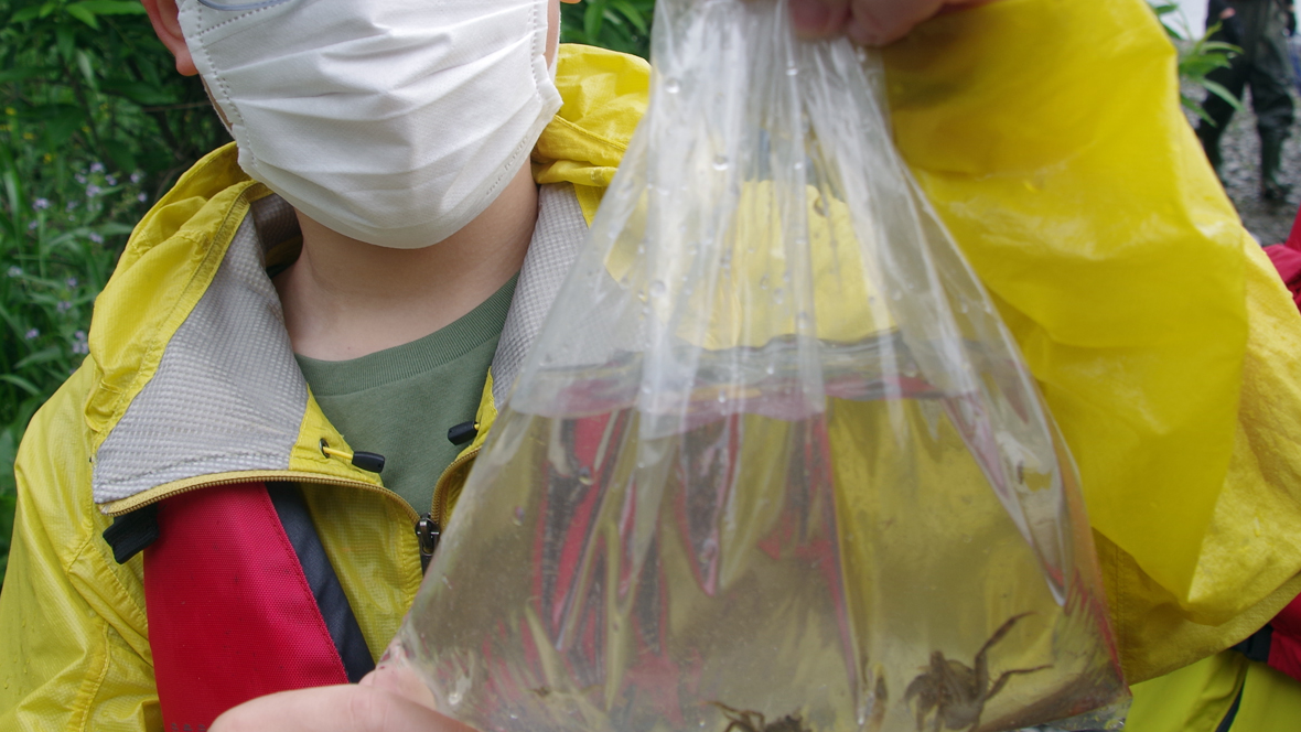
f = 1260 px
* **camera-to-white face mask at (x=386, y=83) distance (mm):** 405
